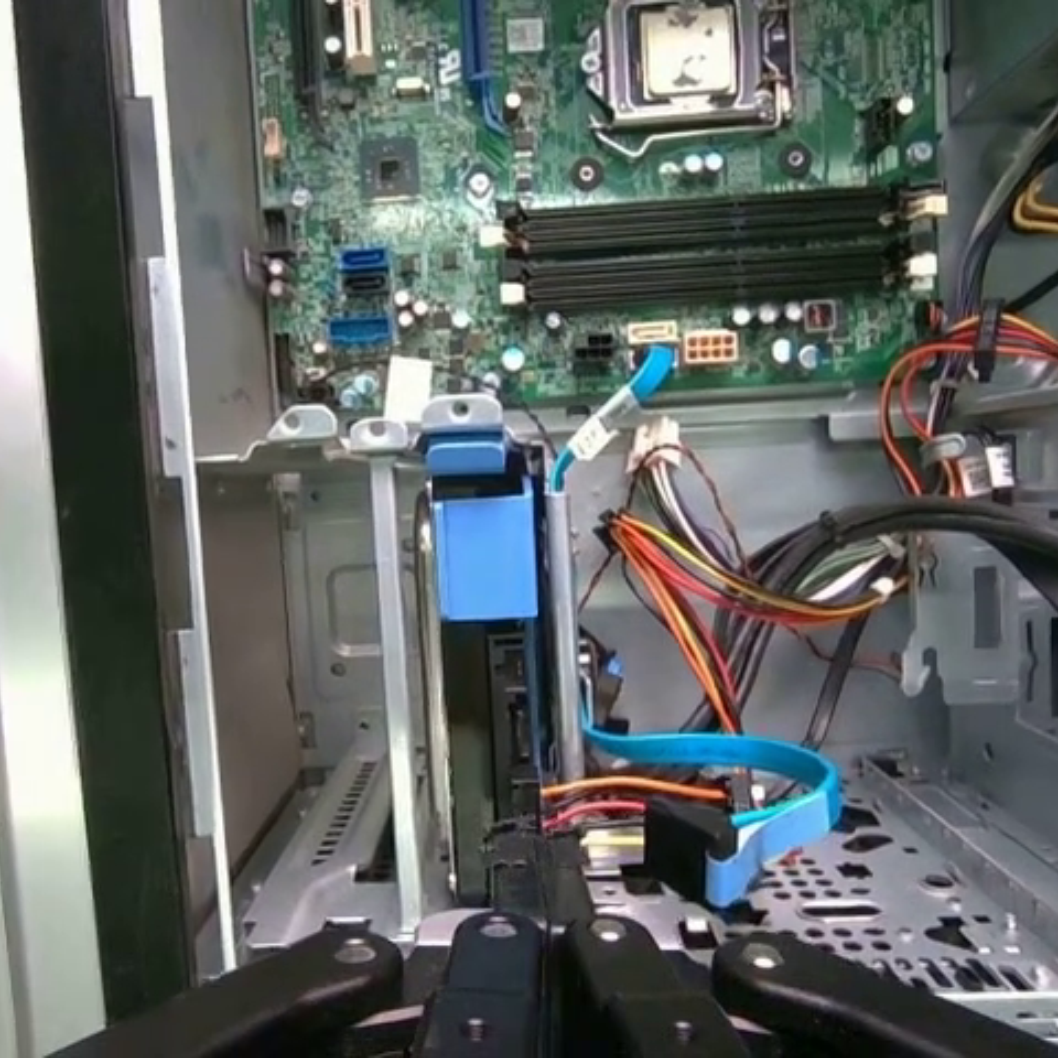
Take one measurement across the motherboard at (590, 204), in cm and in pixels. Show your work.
Real size: about 24.4 cm
Opposite edges: (263, 204), (944, 204)
Size in pixels = 944 - 263 = 681 px
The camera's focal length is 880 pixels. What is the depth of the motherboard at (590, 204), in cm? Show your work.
Distance = focal length * real size / size in pixels = 880 * 24.4 / 681 = 31.5 cm
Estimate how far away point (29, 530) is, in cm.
36.1
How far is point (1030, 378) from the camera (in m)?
0.276
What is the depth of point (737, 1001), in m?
0.107
